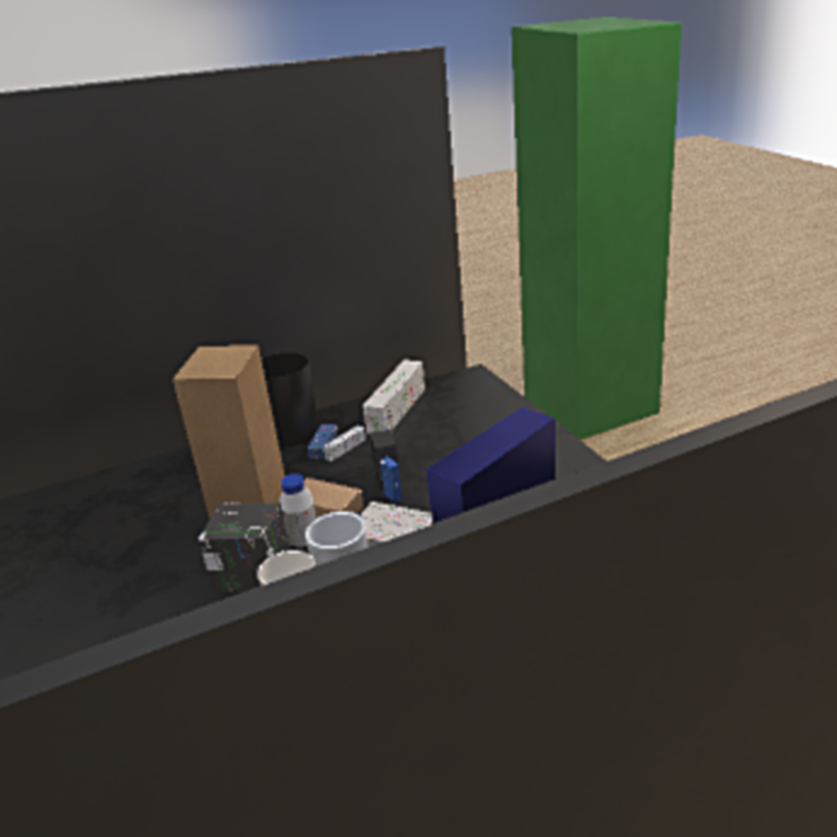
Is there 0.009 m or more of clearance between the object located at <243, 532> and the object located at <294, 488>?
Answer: Yes.
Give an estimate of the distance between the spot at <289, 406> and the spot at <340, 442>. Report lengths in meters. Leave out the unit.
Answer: 0.101
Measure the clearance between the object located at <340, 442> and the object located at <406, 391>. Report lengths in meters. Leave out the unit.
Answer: 0.015
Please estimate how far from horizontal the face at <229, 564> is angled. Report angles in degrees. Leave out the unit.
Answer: 90
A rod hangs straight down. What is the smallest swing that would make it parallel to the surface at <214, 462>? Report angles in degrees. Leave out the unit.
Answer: 0
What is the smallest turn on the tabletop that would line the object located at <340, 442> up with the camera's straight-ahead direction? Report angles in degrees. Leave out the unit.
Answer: 45
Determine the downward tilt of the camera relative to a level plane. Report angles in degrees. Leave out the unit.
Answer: 29
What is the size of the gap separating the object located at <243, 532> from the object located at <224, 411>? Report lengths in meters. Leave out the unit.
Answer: 0.035
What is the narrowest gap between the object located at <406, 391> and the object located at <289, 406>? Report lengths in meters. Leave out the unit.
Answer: 0.083
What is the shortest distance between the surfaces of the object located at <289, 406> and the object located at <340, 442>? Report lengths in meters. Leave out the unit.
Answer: 0.063
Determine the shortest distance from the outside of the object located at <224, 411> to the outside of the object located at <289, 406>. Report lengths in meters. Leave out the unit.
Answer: 0.148
